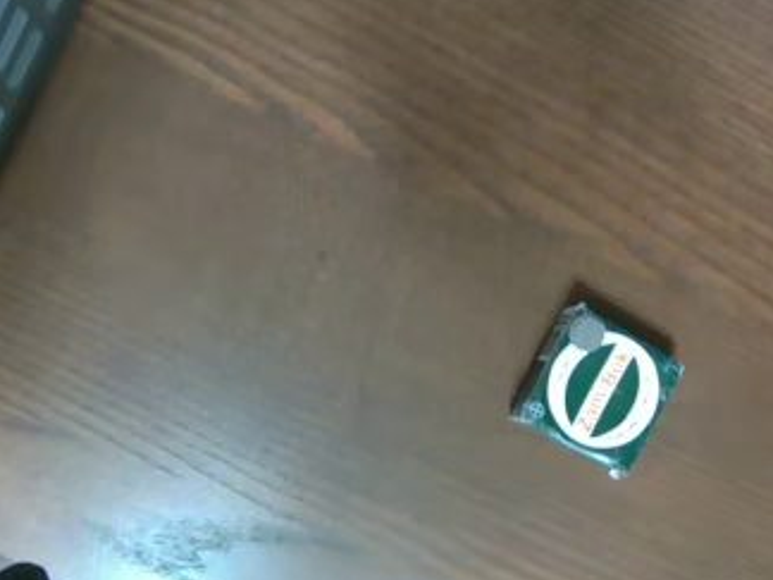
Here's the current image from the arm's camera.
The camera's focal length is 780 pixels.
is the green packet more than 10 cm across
no
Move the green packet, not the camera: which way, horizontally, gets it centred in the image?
left
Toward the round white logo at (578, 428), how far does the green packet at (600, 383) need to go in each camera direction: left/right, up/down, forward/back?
left: 1.1 cm, then down: 2.2 cm, then back: 0.1 cm
